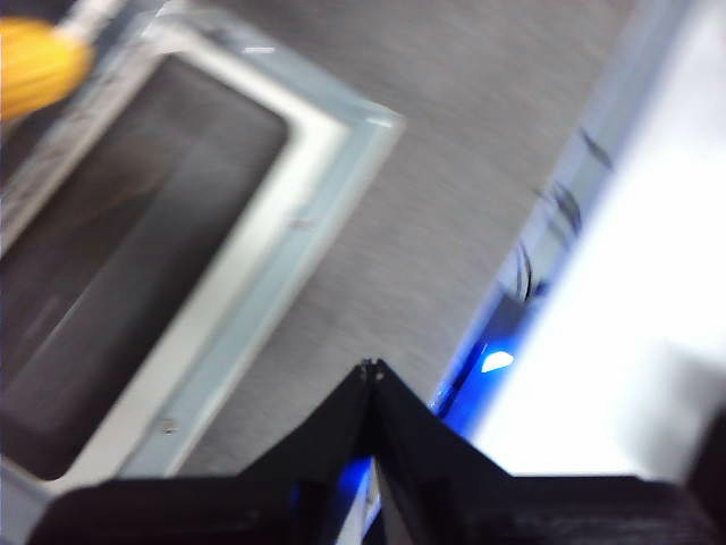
(1) Tell me how much farther the gripper must advance to line up with the corn at [34, 68]. I need it in centimetres. A rough figure will do.
Solution: 16 cm
(2) lateral offset of the corn at [34, 68] from the gripper fingers? I need it in centimetres. A rough figure will do.
Solution: Left: 16 cm
